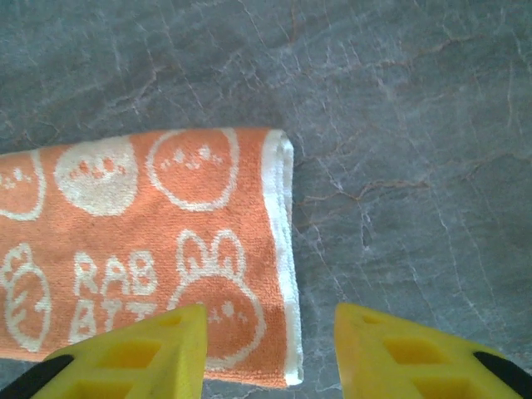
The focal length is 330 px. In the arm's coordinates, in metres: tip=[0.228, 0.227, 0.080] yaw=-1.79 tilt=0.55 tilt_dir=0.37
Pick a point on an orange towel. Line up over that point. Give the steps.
Orange towel: at (126, 229)
Going straight down, the gripper lands at: (314, 269)
Error right in the picture: about -0.092 m
Error up in the picture: about 0.018 m
Picture right, in the arm's axes = (cos(yaw), sin(yaw)) = (cos(-1.79), sin(-1.79)) = (-0.217, -0.976)
Picture up, in the arm's axes = (-sin(yaw), cos(yaw)) = (0.976, -0.217)
Move = error right * picture right + error up * picture up = -0.092 * (-0.217, -0.976) + 0.018 * (0.976, -0.217) = (0.038, 0.086) m
New position = tip + move = (0.228, 0.227) + (0.038, 0.086) = (0.266, 0.313) m
Length of the move = sqrt(0.038^2 + 0.086^2) = 0.094 m
Already lined up (within 0.02 m)? 0.094 >= 0.02, so no
